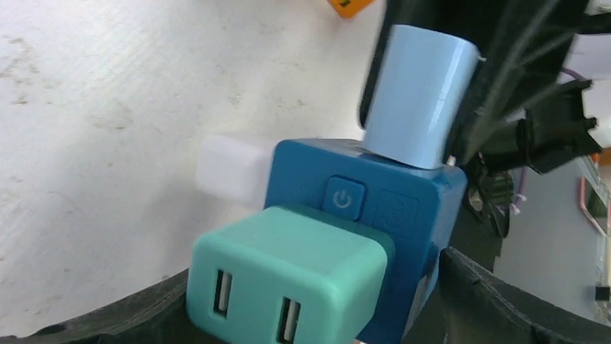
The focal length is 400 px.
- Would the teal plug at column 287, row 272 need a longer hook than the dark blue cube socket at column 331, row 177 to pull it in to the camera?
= no
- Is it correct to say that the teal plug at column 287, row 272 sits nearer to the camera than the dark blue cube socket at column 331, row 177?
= yes
